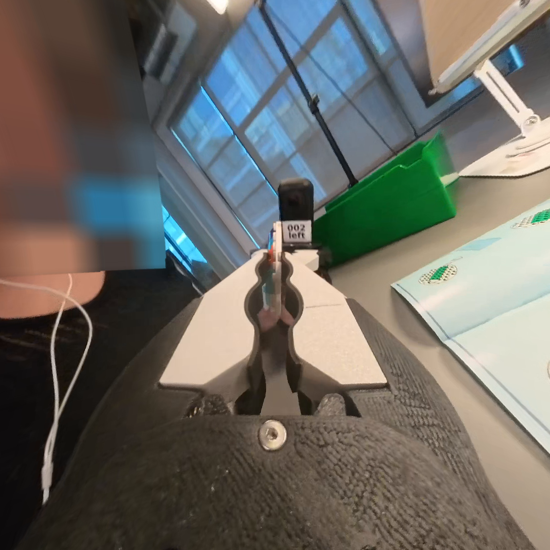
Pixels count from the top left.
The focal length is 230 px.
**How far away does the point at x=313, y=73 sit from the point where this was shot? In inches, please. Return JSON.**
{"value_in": 91.2}

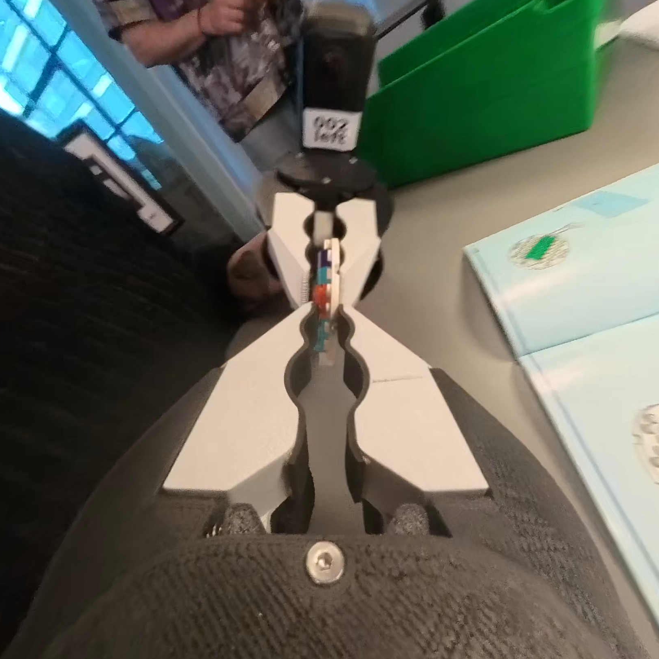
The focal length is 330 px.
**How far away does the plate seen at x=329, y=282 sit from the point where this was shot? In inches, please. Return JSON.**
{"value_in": 5.8}

